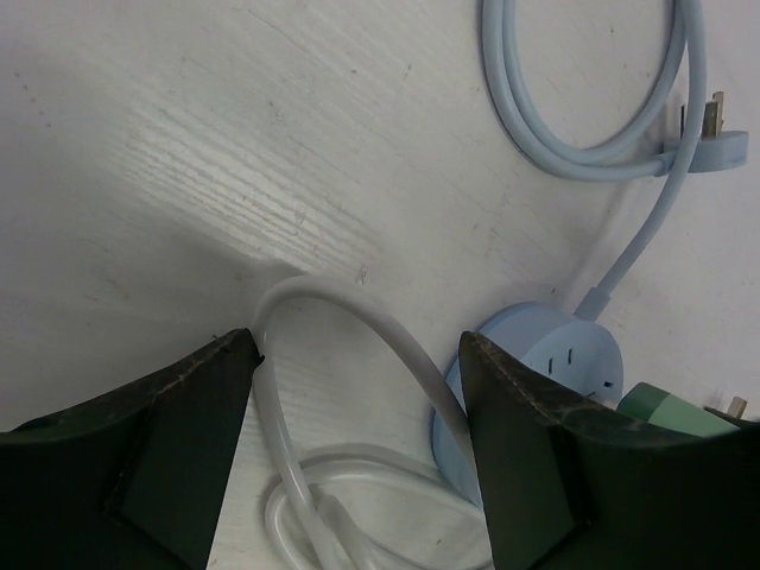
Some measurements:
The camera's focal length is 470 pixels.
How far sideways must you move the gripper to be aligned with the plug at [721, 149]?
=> Right 6.9 in
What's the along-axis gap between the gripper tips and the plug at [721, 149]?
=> 4.5 in
